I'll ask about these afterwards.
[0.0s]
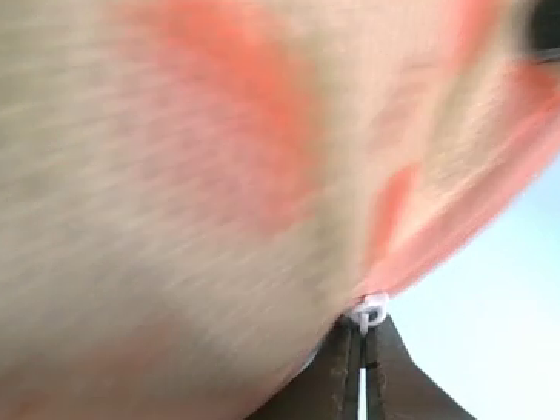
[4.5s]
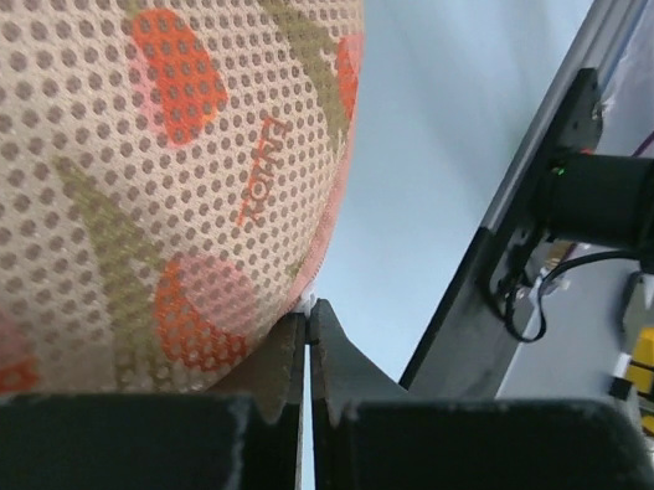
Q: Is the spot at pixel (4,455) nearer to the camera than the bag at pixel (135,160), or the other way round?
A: spot at pixel (4,455)
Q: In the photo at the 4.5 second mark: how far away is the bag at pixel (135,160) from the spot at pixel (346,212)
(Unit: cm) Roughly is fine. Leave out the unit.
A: 13
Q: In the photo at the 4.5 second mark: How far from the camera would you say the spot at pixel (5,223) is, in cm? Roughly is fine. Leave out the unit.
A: 8
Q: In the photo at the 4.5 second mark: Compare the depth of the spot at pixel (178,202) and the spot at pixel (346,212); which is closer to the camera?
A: spot at pixel (178,202)
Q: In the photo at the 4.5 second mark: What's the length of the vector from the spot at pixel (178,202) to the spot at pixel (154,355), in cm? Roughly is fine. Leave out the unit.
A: 3
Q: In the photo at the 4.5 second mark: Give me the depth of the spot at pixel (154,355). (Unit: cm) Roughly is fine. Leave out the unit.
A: 10
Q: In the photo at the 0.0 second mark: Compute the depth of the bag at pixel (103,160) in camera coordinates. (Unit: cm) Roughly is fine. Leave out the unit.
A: 13
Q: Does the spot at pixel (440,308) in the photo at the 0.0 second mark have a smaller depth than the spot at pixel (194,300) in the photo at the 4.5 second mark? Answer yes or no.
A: no
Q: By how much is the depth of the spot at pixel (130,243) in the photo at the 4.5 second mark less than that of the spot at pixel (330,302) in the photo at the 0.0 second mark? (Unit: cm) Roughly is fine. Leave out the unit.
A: 5
